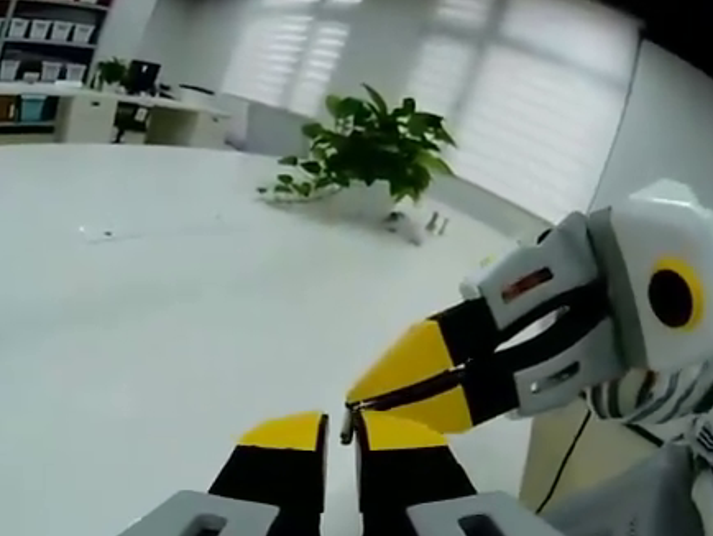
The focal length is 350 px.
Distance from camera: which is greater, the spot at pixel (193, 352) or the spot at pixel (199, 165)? the spot at pixel (199, 165)
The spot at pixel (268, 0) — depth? 3032 mm
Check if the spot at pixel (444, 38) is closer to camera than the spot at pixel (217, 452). no
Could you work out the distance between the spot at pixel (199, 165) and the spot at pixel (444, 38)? 2353 mm
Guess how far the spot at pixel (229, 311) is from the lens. 372 mm
